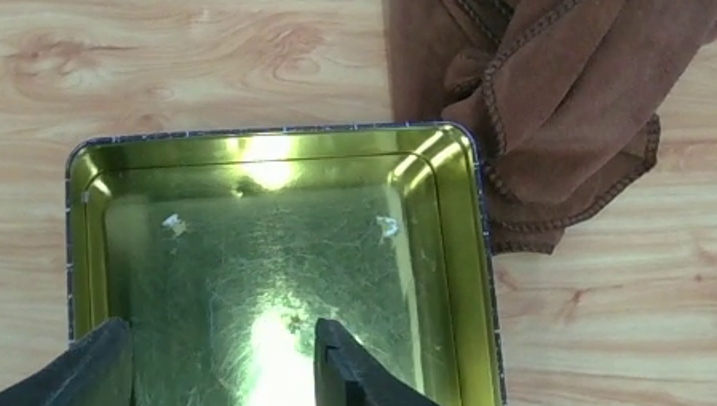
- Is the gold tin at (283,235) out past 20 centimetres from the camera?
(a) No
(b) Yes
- (b) Yes
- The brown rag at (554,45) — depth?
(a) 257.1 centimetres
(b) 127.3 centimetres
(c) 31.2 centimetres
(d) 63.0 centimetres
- (c) 31.2 centimetres
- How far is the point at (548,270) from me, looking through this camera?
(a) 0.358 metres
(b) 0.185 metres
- (a) 0.358 metres
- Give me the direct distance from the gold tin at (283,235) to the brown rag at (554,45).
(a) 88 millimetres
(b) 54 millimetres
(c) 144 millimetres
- (c) 144 millimetres
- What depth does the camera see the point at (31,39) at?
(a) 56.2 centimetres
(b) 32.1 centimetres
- (b) 32.1 centimetres
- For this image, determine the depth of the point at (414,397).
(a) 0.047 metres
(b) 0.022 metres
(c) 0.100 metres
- (c) 0.100 metres
